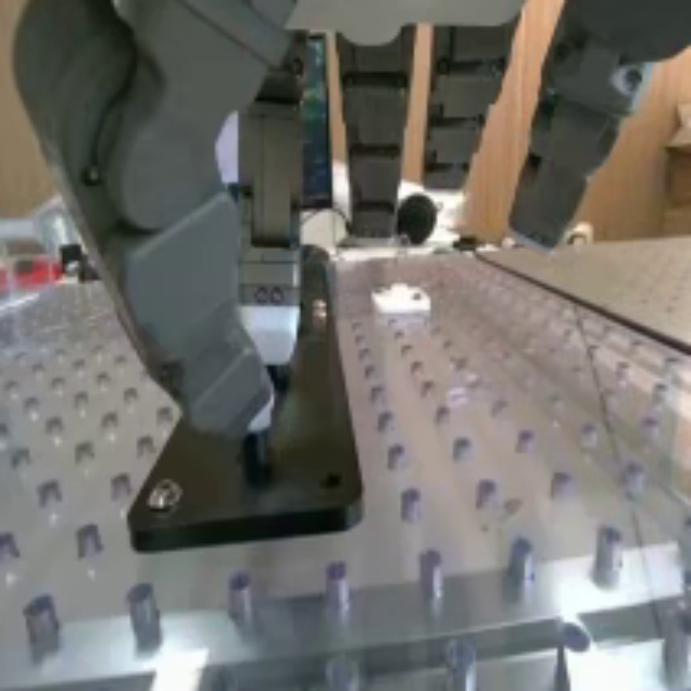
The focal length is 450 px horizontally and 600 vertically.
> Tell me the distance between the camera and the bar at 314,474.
Somewhere near 14.1cm.
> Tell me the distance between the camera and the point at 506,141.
Somewhere near 269.1cm.
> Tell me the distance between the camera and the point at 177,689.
Somewhere near 9.2cm.
